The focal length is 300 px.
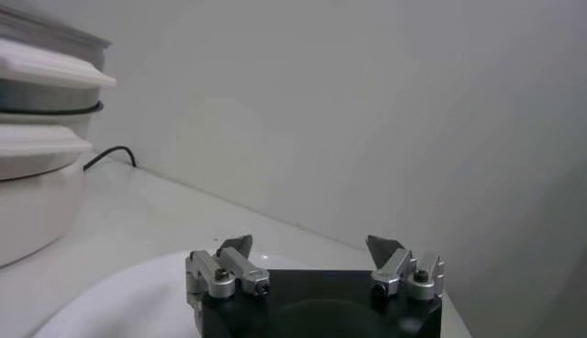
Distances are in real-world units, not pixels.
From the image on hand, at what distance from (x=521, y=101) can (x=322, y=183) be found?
362 mm

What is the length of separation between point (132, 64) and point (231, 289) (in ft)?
2.053

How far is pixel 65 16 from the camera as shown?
62.0cm

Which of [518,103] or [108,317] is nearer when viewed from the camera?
[108,317]

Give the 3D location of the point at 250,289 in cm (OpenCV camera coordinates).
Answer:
(-2.2, 5.6, 14.8)

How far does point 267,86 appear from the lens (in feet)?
1.878

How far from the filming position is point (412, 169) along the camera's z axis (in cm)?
54.8

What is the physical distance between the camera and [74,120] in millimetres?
285

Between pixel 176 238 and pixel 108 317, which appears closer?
pixel 108 317

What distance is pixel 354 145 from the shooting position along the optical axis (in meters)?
0.559

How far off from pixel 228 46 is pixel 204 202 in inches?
11.88

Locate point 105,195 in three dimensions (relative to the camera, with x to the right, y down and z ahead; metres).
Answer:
(-0.299, 0.032, 0.472)

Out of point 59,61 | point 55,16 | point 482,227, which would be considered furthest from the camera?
point 55,16

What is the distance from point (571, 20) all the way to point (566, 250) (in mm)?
380

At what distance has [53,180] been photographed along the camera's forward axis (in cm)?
28.9

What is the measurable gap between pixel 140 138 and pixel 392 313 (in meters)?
0.641

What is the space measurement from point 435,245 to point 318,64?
0.399 m

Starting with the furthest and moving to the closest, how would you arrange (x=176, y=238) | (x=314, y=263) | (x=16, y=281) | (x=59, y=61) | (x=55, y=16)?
(x=55, y=16) > (x=314, y=263) > (x=176, y=238) > (x=16, y=281) > (x=59, y=61)

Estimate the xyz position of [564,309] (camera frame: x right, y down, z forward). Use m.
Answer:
(0.492, 0.247, 0.549)

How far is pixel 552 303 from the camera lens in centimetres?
55.0

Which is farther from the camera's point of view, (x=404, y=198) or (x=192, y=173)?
(x=192, y=173)

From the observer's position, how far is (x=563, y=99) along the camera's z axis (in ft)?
1.597

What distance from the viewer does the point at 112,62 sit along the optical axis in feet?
2.046
